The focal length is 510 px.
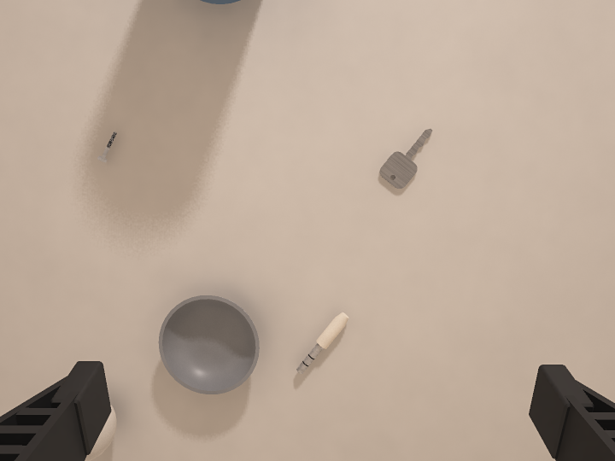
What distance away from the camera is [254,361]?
40.3 centimetres

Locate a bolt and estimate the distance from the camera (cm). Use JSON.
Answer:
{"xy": [107, 148], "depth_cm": 41.2}

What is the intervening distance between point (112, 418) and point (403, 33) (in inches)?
14.94

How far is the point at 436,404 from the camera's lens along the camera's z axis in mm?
419

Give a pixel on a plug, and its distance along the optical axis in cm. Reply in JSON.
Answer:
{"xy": [324, 340], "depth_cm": 41.0}

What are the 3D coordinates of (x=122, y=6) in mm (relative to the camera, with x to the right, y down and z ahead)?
(-145, -176, 403)

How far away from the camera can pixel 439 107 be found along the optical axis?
0.392m

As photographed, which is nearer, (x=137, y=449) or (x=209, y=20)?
(x=209, y=20)

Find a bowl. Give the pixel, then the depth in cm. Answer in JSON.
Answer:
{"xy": [208, 344], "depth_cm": 42.4}

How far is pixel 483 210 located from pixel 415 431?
0.189 m

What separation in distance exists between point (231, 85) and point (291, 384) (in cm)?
24.7

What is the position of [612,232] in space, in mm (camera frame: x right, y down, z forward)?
(233, 2, 393)

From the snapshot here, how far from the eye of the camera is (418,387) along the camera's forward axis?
0.418 meters

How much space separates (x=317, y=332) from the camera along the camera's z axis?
1.378 ft

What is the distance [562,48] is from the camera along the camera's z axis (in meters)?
0.381

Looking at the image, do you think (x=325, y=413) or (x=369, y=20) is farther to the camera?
(x=325, y=413)

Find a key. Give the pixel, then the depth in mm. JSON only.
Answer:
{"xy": [402, 164], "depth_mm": 397}

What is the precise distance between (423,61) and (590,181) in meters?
0.156

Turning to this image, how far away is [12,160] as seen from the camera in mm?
424

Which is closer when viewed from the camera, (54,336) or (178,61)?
(178,61)

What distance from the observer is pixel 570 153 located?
1.275ft
